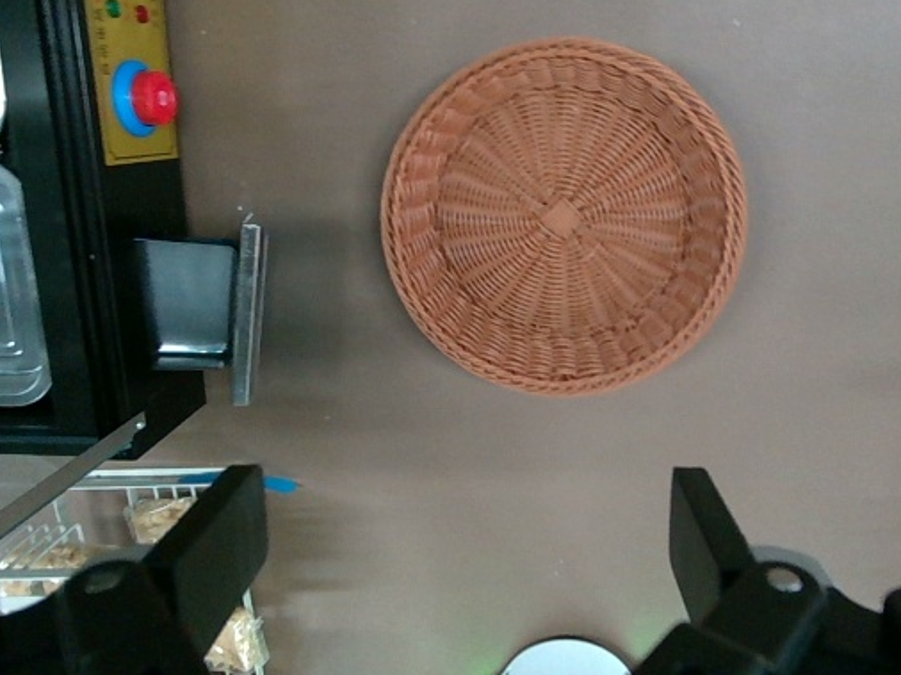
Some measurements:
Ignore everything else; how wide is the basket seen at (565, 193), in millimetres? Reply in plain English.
The basket seen at (565, 193) is roughly 291mm across.
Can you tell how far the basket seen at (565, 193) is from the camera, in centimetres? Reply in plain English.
The basket seen at (565, 193) has a depth from the camera of 59cm.
